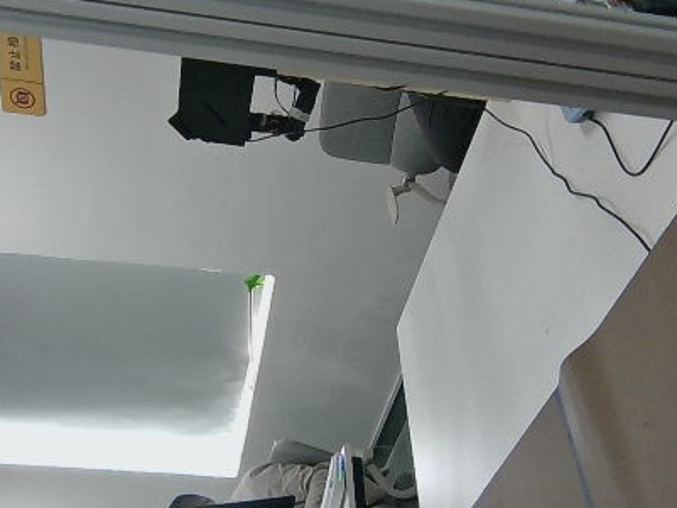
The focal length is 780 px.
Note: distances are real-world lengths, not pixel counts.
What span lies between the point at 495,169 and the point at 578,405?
602 mm

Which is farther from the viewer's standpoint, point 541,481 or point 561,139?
point 561,139

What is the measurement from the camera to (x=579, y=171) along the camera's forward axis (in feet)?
3.32

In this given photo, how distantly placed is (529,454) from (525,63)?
47.2 cm

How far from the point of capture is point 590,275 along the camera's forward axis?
3.148 ft

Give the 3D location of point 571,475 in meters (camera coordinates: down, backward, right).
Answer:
(0.208, -0.747, 0.218)

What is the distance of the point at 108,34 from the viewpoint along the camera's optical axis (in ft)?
1.53

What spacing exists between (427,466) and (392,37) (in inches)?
40.10

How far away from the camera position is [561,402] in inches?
31.04

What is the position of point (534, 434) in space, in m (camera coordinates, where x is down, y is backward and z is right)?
(0.189, -0.832, 0.205)

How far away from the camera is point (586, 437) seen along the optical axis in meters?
0.73

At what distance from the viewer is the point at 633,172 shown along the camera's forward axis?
2.899 ft

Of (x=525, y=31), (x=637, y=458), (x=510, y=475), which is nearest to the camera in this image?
(x=525, y=31)

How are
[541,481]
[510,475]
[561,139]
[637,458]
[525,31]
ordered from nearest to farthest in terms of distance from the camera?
1. [525,31]
2. [637,458]
3. [541,481]
4. [510,475]
5. [561,139]

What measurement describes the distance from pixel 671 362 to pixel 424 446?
2.683 feet

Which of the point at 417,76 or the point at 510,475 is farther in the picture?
the point at 510,475

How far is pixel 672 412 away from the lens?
2.004 feet

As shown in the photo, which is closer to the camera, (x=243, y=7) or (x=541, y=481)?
(x=243, y=7)

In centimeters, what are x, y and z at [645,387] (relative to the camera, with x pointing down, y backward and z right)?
(10.9, -64.9, 25.0)

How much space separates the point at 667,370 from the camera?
2.050ft

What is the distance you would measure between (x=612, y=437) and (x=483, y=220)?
0.65 metres

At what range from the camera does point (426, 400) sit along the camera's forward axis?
1.42 m

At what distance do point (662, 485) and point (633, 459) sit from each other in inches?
1.67
